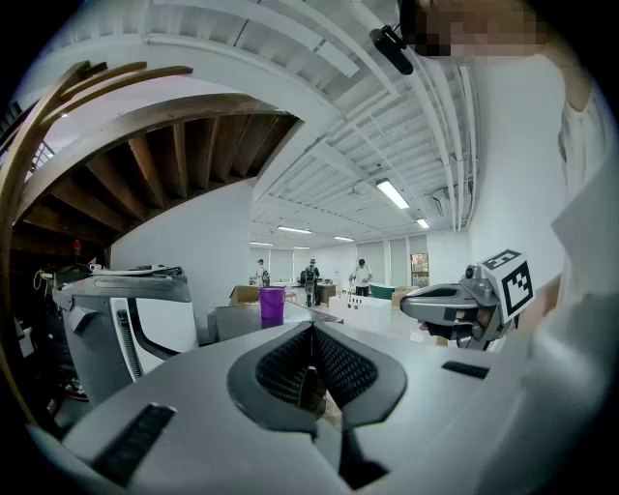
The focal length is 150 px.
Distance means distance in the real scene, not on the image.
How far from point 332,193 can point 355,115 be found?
1.92 m

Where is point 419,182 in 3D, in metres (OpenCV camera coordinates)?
(1.984, -1.185, 2.136)

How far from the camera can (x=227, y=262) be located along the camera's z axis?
5.871 feet

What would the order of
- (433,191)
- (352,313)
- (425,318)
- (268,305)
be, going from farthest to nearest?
(352,313), (433,191), (268,305), (425,318)

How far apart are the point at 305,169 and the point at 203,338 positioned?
2794mm

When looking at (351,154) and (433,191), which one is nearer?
(351,154)

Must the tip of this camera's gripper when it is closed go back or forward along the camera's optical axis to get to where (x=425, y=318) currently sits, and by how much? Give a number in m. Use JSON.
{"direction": "forward", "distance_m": 0.046}

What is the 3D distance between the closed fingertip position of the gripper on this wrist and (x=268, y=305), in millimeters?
786

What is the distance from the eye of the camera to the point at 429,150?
1.40 meters

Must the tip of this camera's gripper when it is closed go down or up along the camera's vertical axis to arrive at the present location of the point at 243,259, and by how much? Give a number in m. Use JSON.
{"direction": "down", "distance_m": 0.113}

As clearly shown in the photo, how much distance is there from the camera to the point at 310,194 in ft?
9.64

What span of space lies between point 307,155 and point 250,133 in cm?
64.4

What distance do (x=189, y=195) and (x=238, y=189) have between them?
69.4 cm

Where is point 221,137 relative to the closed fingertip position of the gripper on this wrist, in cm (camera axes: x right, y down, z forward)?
(-79.1, -103.5, 88.8)

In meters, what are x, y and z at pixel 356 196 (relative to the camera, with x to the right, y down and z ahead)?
(1.009, -1.094, 2.944)

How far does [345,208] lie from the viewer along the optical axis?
3566 millimetres

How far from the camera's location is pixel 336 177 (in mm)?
2307

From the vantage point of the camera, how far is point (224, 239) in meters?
1.78

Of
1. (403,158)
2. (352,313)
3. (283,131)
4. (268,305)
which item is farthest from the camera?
(352,313)

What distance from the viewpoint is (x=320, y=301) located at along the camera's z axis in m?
5.17

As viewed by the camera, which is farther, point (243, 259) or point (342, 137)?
point (243, 259)

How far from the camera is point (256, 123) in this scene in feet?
3.47

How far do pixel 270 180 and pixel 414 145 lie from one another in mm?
2029

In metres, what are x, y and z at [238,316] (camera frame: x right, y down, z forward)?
(-0.432, 0.421, 0.792)

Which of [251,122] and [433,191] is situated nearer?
[251,122]

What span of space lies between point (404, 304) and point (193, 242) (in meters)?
2.04

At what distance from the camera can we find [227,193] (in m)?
1.82
